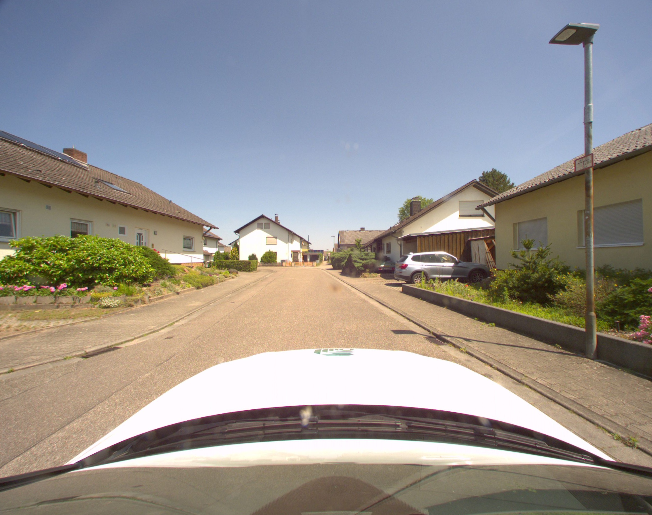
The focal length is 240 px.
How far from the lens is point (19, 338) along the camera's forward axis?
478 cm

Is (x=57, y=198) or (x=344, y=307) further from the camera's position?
(x=57, y=198)

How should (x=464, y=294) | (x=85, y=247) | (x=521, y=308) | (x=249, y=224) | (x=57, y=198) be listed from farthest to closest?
(x=249, y=224) > (x=57, y=198) > (x=85, y=247) > (x=464, y=294) > (x=521, y=308)

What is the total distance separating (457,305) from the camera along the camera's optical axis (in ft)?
22.3

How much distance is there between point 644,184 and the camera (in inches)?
248

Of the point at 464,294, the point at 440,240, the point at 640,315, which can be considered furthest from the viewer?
the point at 440,240

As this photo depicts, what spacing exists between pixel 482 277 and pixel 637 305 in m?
7.93

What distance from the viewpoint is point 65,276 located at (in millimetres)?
7546

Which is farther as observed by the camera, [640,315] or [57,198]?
[57,198]

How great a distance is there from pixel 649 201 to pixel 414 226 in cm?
1235

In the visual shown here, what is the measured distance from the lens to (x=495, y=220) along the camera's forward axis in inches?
471

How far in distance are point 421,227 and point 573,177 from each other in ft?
33.8

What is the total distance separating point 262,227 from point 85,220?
35049 millimetres

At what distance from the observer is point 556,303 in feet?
18.5

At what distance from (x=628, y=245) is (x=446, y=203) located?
484 inches

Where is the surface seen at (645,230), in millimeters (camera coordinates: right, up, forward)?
(8134, 659, 6298)

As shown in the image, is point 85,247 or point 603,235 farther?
point 85,247

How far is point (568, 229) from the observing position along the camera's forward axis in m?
8.38

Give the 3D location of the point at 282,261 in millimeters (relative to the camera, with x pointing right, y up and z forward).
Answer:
(-8329, -931, 42617)

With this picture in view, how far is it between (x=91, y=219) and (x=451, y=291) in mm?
15695

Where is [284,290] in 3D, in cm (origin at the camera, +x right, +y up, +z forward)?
(-219, -162, 1165)

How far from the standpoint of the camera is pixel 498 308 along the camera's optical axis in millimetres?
5344

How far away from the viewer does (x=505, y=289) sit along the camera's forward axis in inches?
256
